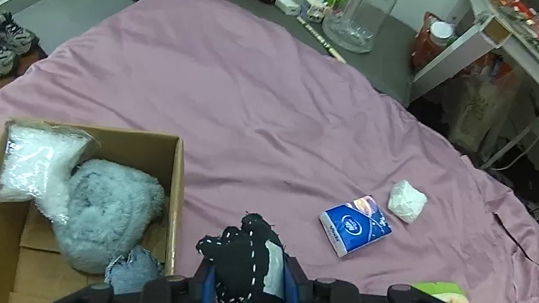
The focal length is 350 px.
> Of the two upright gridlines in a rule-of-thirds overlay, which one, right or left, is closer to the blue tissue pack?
right
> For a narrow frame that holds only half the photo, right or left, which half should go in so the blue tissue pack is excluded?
left
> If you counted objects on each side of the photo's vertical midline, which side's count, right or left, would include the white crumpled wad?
right
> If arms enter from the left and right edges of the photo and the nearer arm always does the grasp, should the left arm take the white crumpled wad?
no
